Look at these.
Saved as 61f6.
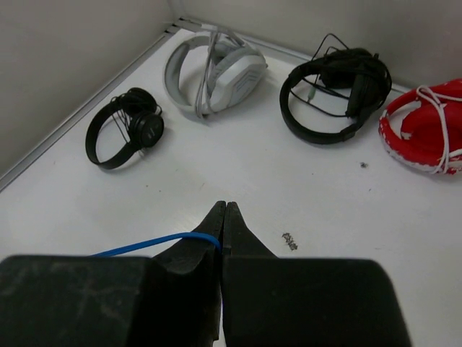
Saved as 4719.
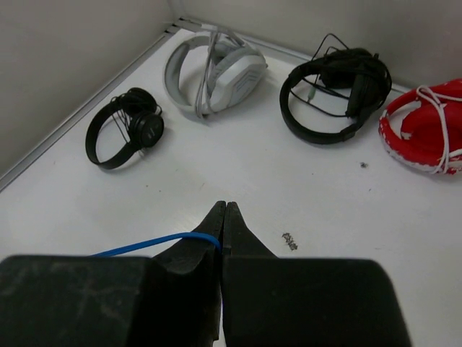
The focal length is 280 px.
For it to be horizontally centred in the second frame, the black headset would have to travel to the left.
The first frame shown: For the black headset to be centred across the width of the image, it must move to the left.
